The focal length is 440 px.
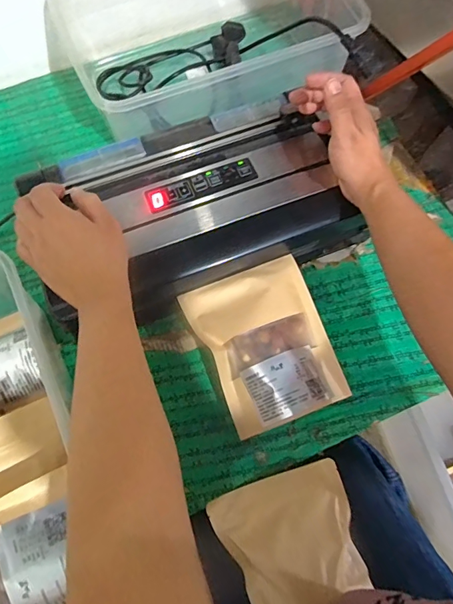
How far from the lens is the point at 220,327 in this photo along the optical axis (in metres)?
0.474

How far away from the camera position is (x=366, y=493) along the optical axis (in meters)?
0.507

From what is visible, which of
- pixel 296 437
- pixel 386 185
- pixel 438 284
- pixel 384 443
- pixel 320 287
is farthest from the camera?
pixel 384 443

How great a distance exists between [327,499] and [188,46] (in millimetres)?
654

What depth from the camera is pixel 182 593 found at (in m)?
0.243

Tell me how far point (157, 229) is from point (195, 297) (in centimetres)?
8.5

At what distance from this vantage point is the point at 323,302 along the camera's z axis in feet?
1.743

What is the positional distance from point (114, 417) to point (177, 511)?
7.5 cm

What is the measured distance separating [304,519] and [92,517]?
0.860ft

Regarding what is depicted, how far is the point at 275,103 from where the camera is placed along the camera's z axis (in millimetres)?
537

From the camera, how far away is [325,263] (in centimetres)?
55.0

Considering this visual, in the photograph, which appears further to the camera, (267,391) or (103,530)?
(267,391)

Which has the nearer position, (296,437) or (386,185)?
(386,185)

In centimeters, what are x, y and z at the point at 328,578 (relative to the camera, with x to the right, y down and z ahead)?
(10.2, 27.5, 43.5)

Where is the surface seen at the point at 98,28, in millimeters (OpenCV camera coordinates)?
(-191, -409, 654)

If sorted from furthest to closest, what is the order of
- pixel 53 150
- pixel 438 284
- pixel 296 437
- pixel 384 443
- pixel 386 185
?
1. pixel 384 443
2. pixel 53 150
3. pixel 296 437
4. pixel 386 185
5. pixel 438 284

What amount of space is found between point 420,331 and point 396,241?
8.5cm

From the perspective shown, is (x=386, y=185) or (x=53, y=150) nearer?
(x=386, y=185)

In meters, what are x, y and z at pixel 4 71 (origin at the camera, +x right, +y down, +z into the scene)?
(-0.331, -0.344, 0.652)

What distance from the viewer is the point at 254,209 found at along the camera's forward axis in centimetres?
48.9

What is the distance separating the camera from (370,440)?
970mm

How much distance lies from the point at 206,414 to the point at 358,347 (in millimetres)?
193

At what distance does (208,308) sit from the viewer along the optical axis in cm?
47.9
